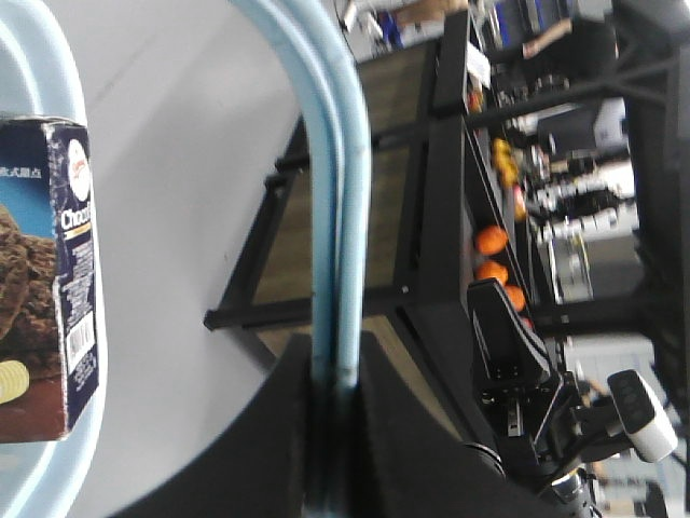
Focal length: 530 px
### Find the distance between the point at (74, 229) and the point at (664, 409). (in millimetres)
461

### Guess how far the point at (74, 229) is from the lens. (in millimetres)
199

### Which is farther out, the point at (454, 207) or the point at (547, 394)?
point at (454, 207)

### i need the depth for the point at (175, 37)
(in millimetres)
1653

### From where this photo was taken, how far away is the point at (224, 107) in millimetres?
1821

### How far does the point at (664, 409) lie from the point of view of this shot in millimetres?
438

